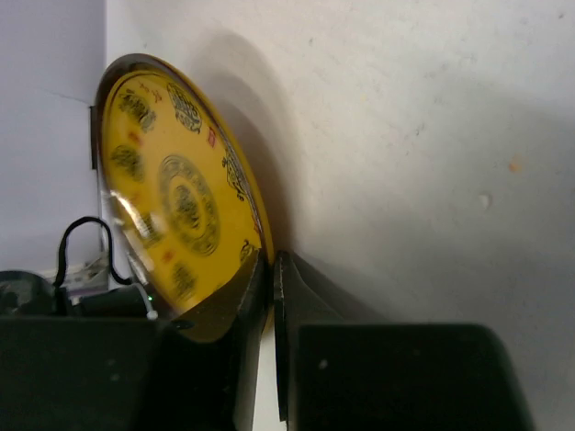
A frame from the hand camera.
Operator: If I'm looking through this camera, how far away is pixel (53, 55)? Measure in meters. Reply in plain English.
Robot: Seen from the camera, pixel (53, 55) lies at a depth of 0.428 meters.
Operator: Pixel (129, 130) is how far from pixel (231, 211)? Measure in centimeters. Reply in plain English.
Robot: As the crow flies, pixel (231, 211) to pixel (129, 130) is 9.0 centimeters.
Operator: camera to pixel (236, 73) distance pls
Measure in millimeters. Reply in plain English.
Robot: From the lens, pixel (236, 73) is about 169 millimeters away.
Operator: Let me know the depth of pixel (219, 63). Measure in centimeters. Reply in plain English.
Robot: Pixel (219, 63) lies at roughly 18.3 centimeters from the camera.
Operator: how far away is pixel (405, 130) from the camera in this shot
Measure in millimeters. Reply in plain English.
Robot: Pixel (405, 130) sits 97 millimeters from the camera.
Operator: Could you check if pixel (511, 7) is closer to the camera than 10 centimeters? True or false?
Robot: True.
